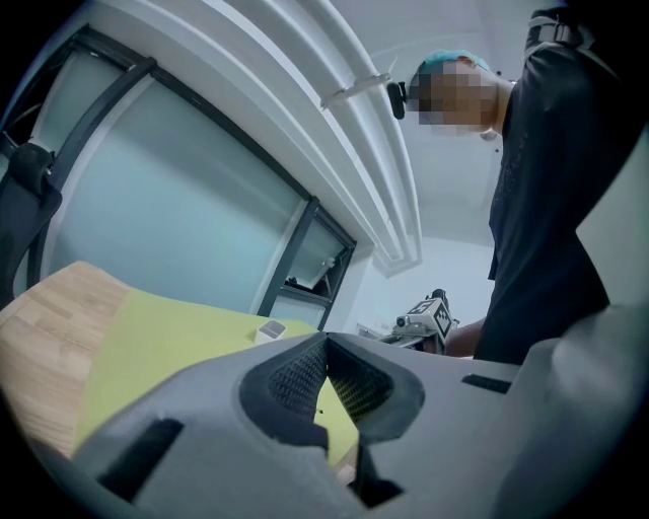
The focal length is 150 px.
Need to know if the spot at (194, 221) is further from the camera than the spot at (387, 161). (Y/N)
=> N
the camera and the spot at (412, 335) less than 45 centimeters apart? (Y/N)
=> Y
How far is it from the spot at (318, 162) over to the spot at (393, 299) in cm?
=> About 220.2 centimeters
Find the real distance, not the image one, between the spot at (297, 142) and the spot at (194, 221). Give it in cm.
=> About 79.7 centimeters
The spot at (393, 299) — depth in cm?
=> About 227.8 centimeters
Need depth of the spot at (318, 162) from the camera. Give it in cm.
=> About 95.7 centimeters
